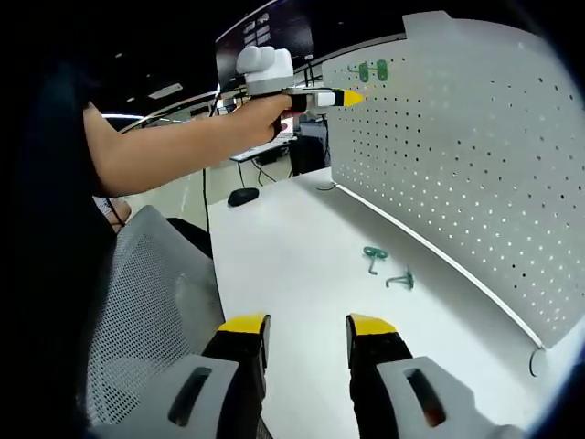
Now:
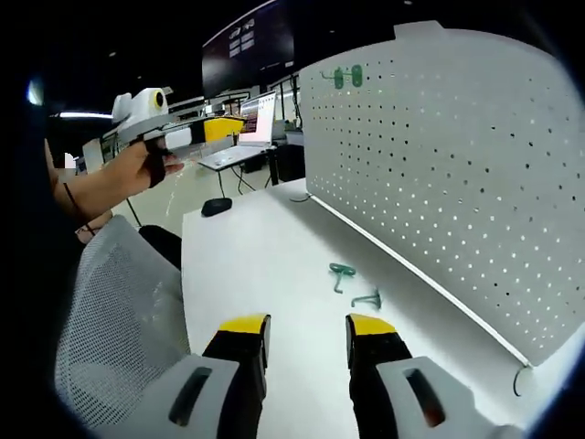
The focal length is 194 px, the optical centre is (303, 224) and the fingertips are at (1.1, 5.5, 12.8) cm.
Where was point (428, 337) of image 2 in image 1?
[453, 317]
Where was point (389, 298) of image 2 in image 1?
[420, 279]
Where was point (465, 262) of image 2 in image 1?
[486, 245]
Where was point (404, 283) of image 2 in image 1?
[432, 265]
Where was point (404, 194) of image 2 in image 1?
[429, 182]
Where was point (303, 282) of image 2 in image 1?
[338, 265]
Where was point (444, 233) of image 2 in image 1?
[467, 218]
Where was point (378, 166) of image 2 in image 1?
[405, 156]
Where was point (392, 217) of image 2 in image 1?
[419, 203]
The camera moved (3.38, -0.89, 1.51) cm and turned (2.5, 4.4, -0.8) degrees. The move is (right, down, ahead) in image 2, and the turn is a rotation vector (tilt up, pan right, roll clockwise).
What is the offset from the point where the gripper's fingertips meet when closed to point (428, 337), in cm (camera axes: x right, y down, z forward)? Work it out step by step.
Match in image 1: (453, 317)
Lens distortion: too large to triangulate
Depth by eye ≈ 18.8 cm
Right of the camera ≈ 16.8 cm
Down from the camera ≈ 15.4 cm
Offset = (right, down, depth) - fingertips = (16.8, 15.4, 18.8) - (1.1, 5.5, 12.8) = (15.7, 9.9, 6.0) cm
Would closing now pinch that exact spot? no
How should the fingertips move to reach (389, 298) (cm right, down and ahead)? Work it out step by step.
Match in image 1: (420, 279)
Lens distortion: too large to triangulate
Depth by eye ≈ 25.7 cm
Right of the camera ≈ 12.9 cm
Down from the camera ≈ 11.3 cm
Offset = (right, down, depth) - fingertips = (12.9, 11.3, 25.7) - (1.1, 5.5, 12.8) = (11.8, 5.8, 12.9) cm
Would closing now pinch that exact spot? no
